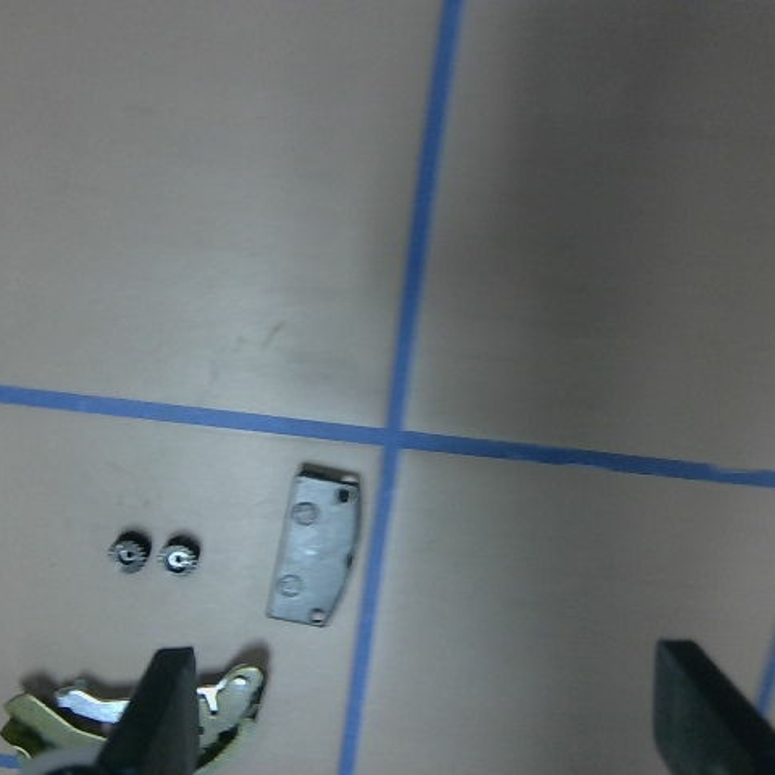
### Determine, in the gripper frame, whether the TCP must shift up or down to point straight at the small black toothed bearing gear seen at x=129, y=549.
Down

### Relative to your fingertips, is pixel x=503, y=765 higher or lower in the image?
Lower

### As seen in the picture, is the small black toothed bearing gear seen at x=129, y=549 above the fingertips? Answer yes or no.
Yes

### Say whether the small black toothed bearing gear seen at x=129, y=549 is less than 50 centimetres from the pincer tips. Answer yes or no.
Yes

